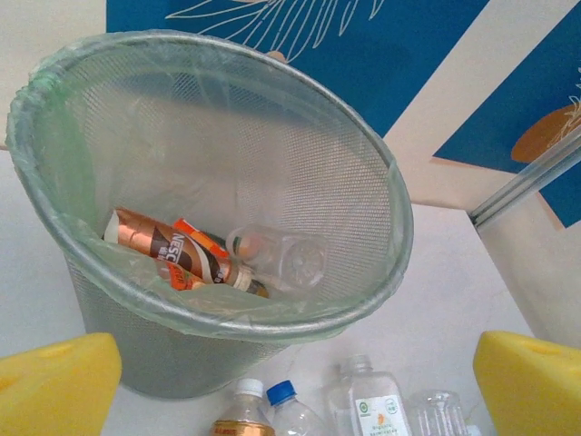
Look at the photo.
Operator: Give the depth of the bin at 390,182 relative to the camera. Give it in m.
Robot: 0.292 metres.
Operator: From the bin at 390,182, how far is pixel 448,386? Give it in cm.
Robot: 39.9 centimetres.
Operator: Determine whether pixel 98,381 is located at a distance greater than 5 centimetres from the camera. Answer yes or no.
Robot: Yes.
